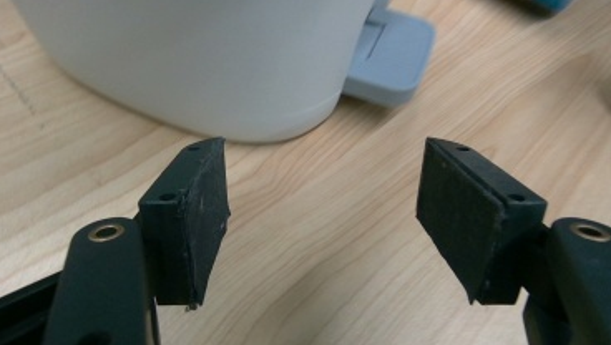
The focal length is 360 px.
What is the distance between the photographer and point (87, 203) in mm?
146

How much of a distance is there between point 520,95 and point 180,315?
22.7 cm

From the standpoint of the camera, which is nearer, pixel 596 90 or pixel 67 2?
pixel 67 2

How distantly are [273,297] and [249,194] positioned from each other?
0.046 m

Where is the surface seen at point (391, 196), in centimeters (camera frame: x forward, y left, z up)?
(16.8, -4.0, -1.1)

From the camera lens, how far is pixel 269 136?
0.169m

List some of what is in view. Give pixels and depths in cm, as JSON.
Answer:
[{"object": "pedal", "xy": [387, 55], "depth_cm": 18.2}]

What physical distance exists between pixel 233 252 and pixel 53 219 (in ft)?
0.239

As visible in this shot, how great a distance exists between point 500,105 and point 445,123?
44 mm

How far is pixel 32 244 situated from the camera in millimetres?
134

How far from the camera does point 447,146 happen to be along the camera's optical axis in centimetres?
9.1

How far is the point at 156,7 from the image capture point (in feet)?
0.407

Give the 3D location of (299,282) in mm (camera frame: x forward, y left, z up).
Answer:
(139, 2, -43)

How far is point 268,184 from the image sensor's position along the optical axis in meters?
0.163

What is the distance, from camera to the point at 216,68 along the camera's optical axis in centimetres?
13.9

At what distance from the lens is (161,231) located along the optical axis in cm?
6.9

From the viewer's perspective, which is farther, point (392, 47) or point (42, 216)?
point (392, 47)

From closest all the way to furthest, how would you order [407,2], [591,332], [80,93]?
[591,332]
[80,93]
[407,2]
